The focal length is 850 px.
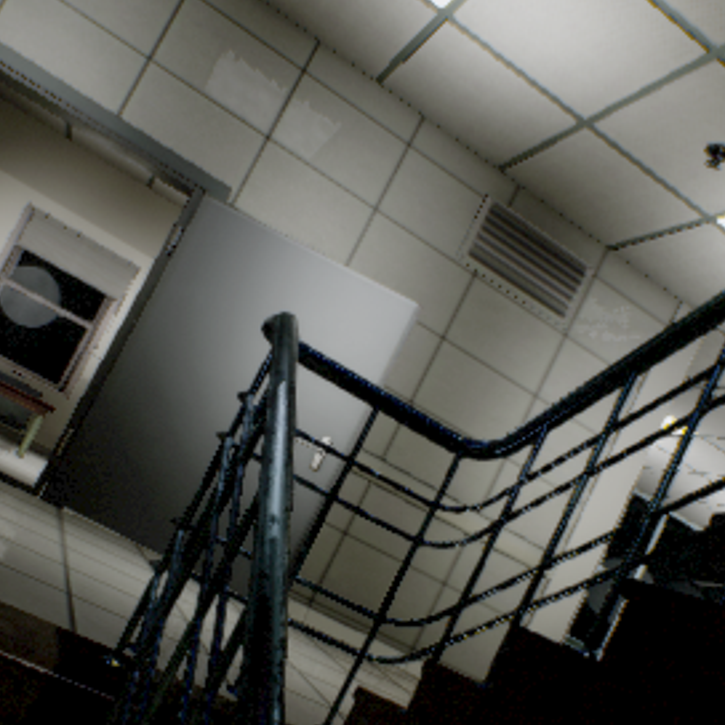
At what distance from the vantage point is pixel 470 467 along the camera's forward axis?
19.2ft

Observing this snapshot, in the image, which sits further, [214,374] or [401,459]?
[401,459]

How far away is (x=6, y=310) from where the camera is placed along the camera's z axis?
962 cm

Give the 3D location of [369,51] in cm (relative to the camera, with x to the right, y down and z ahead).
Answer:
(3, -184, 546)

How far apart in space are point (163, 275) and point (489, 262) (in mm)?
2207

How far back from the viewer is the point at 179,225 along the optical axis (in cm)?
525

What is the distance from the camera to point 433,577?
225 inches

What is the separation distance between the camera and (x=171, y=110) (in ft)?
17.3

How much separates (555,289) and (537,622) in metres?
2.35

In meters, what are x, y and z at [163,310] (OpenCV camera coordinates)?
(-1.18, -0.28, 5.05)

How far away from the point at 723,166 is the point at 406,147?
1.94 m

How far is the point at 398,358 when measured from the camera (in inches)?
225

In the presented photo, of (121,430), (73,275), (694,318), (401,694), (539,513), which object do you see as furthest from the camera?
(73,275)

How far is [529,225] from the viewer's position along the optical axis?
608 centimetres

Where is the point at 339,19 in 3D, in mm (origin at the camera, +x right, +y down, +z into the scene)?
(-148, -1972, 5301)

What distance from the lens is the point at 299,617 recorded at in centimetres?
535

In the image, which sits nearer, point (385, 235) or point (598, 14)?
point (598, 14)

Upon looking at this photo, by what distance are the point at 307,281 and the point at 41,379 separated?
18.6ft

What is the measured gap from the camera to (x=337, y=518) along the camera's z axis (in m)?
5.50

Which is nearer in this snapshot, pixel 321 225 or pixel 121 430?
pixel 121 430

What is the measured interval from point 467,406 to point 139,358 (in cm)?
223

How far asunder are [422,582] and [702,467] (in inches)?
218

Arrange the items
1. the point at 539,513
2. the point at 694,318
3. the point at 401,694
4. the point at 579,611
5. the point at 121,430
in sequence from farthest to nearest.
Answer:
the point at 579,611, the point at 539,513, the point at 121,430, the point at 401,694, the point at 694,318
